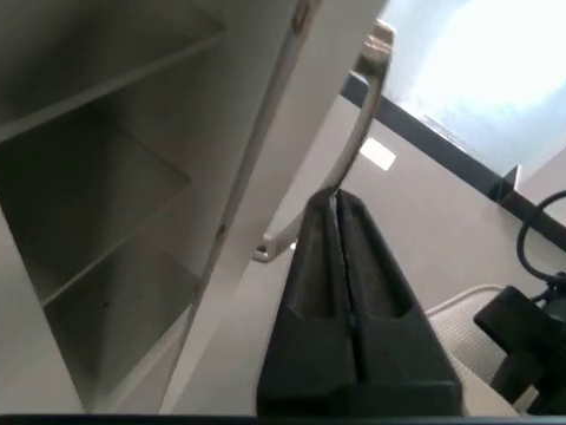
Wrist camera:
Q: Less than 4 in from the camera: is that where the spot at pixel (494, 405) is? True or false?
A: false
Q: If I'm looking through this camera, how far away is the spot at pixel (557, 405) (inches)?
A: I'd say 8.0 in.
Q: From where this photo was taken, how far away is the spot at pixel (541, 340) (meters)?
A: 0.222 m or so.
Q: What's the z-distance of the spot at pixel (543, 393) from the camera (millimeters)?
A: Maybe 213 mm.
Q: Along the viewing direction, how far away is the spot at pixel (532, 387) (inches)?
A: It's 8.4 in away.
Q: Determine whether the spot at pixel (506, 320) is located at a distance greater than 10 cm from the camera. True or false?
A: true
